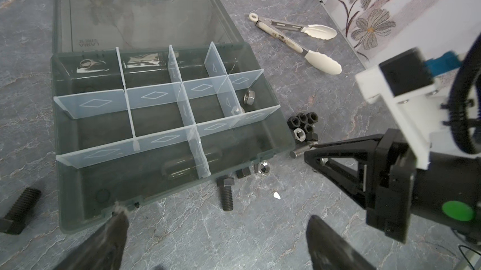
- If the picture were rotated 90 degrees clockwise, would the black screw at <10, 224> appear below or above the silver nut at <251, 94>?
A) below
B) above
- B) above
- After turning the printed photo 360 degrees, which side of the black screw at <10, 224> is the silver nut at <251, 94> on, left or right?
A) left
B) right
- B) right
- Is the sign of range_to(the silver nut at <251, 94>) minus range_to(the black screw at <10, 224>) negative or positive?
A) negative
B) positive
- B) positive
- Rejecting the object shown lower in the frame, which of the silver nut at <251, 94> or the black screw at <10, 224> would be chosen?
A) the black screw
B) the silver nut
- B) the silver nut
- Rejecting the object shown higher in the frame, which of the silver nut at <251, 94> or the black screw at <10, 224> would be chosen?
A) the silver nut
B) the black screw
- B) the black screw
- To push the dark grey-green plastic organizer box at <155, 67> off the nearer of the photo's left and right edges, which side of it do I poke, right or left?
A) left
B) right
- B) right
